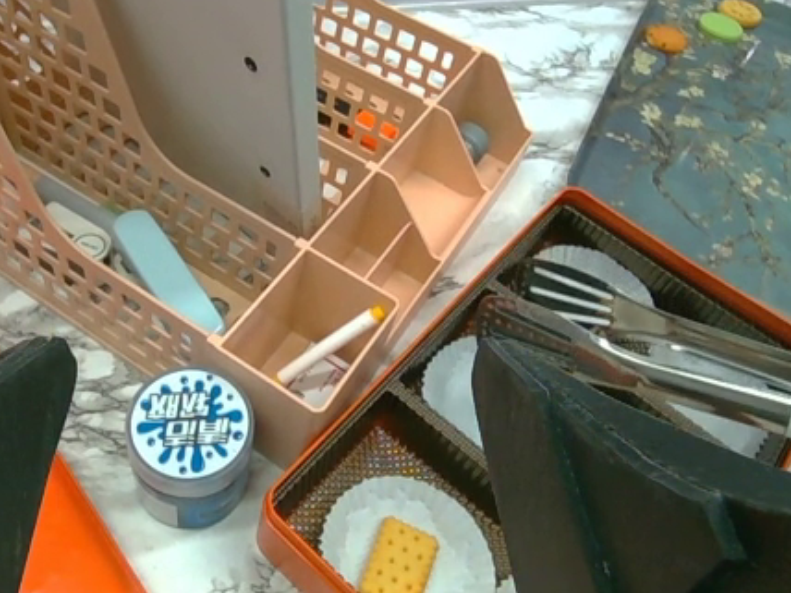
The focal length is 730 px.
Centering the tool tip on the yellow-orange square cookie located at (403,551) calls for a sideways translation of 6 cm to the right.
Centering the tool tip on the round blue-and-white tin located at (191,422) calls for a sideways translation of 5 cm to the left.
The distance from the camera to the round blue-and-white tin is 36 cm.
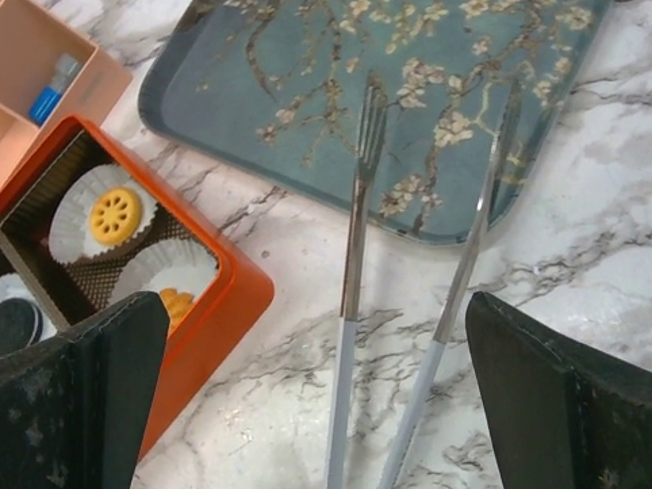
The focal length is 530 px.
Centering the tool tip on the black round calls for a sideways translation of 23 cm to the left.
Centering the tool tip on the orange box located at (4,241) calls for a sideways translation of 23 cm to the left.
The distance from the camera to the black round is 39 cm.
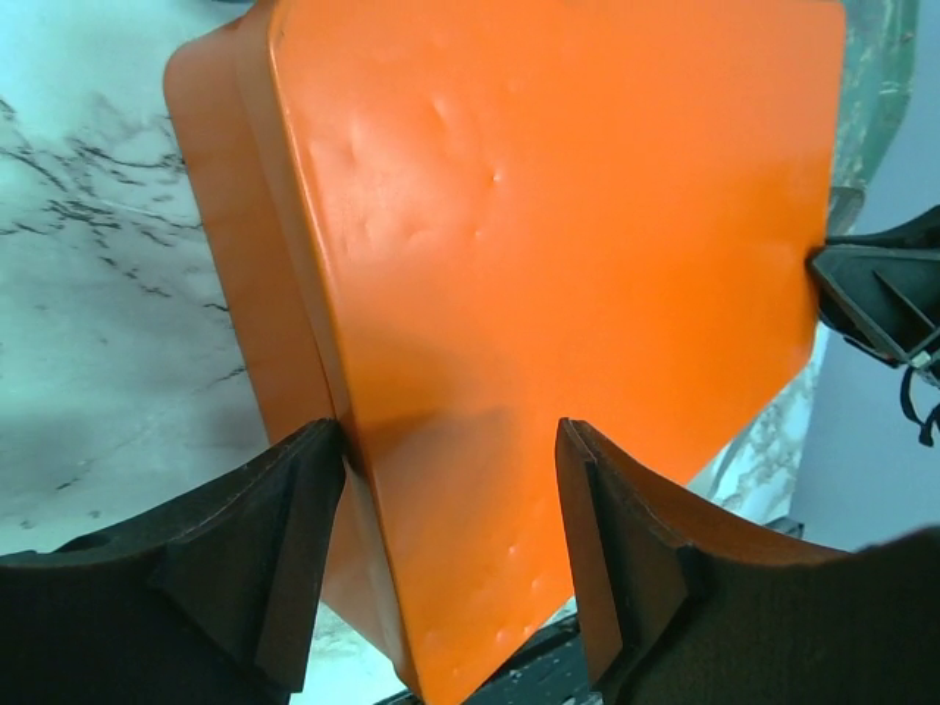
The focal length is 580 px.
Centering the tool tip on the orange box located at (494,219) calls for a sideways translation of 1 cm to the right.
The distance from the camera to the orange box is 15 cm.
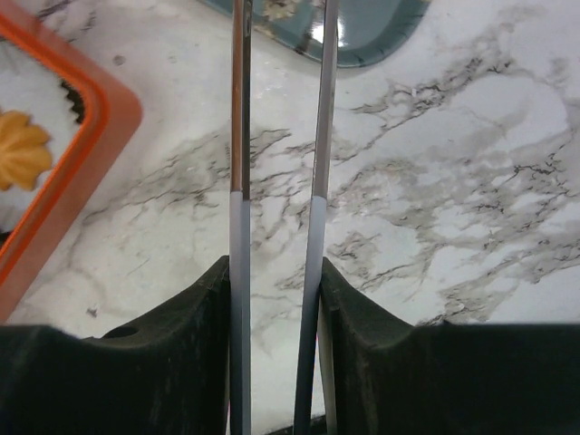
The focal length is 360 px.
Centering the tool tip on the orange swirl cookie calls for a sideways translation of 14 cm to the left.
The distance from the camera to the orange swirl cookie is 19 cm.
